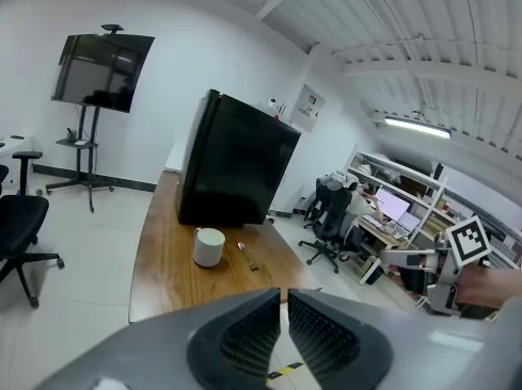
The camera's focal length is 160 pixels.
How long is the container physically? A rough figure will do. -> ~117 mm.
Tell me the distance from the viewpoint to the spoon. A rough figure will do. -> ~579 mm.
